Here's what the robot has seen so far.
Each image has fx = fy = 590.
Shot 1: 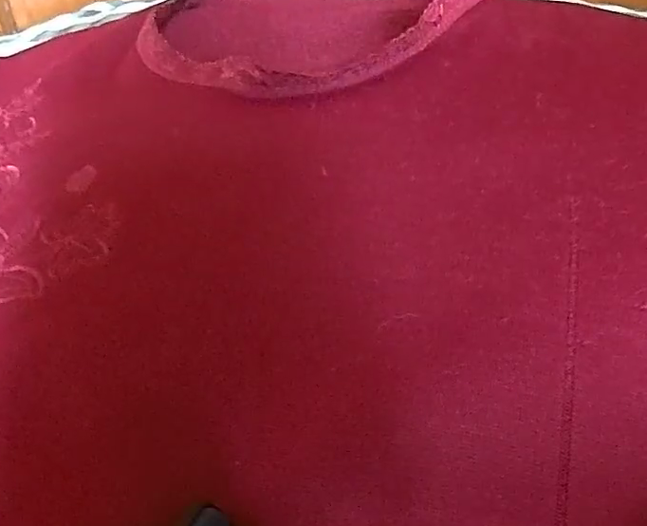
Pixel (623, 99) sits 164 millimeters from the camera.
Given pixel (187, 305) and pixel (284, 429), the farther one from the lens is pixel (187, 305).
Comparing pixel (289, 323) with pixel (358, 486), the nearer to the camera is pixel (358, 486).
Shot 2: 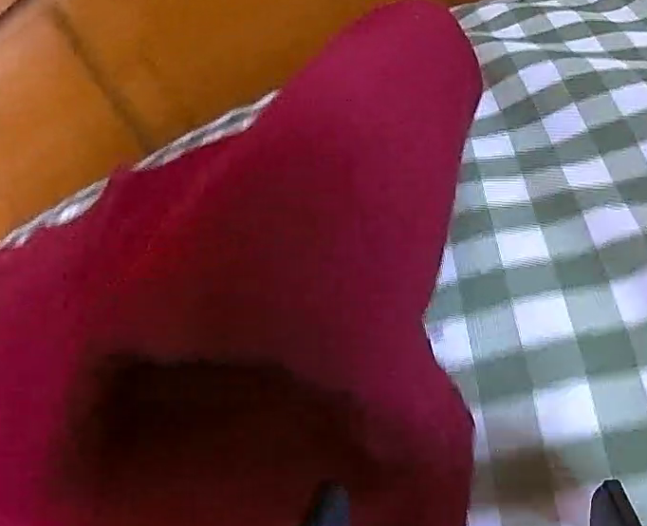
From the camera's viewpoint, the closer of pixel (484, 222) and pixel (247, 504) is pixel (247, 504).
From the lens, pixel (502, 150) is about 205 millimeters away.
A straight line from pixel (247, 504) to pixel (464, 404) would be 69 millimeters long.
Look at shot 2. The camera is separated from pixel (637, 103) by 187 millimeters.
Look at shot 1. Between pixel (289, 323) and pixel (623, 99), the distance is 125 millimeters.
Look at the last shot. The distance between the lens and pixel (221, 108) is 421 millimeters.
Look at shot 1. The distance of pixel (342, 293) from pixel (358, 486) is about 45 millimeters.
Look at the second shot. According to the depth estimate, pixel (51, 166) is 452 millimeters from the camera.
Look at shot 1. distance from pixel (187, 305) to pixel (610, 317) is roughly 98 millimeters
